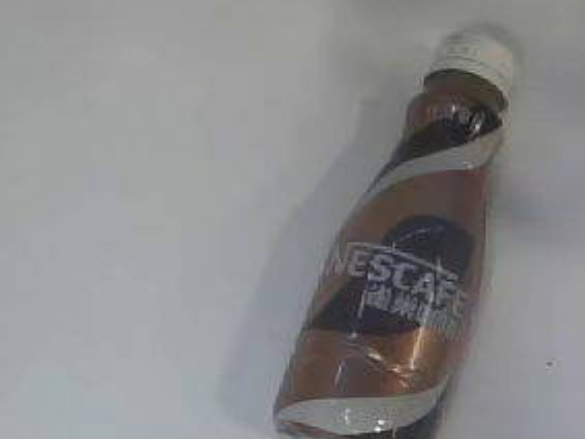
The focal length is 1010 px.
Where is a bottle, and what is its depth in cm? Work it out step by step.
Position in the image: (373, 369)
Endpoints: (347, 225), (483, 273)
Apparent size = √((483 - 347)² + (273 - 225)²) = 144 px
Actual size ≈ 5.2 cm
Distance from the camera = focal length · actual size / apparent size = 1010 · 5.2 / 144 = 36.5 cm
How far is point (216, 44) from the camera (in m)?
0.414
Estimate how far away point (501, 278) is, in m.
0.409
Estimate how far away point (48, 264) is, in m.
0.395
